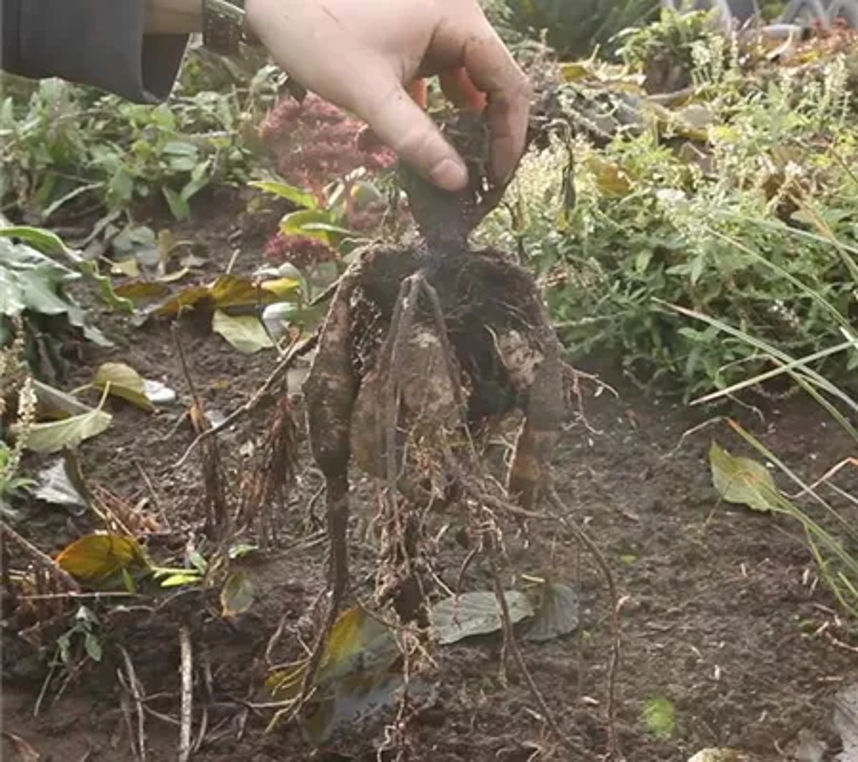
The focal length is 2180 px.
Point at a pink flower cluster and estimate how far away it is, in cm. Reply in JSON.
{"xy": [319, 143], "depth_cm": 173.8}
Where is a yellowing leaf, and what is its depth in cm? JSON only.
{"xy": [342, 654], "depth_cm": 134.8}
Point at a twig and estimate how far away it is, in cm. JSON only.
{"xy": [206, 456], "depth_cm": 140.0}
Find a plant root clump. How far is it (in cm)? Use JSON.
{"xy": [433, 376], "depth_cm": 118.9}
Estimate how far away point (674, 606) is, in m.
1.462
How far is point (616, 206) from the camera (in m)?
1.805
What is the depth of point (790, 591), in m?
1.476
